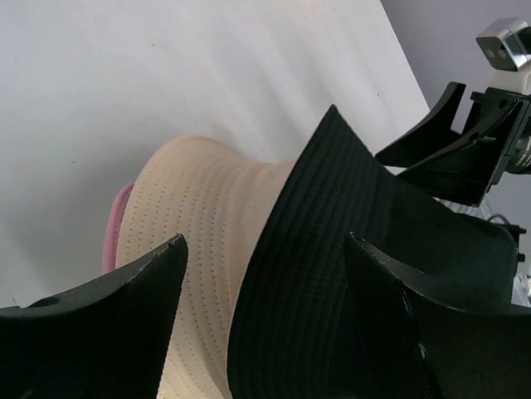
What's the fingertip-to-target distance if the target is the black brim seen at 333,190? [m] 0.056
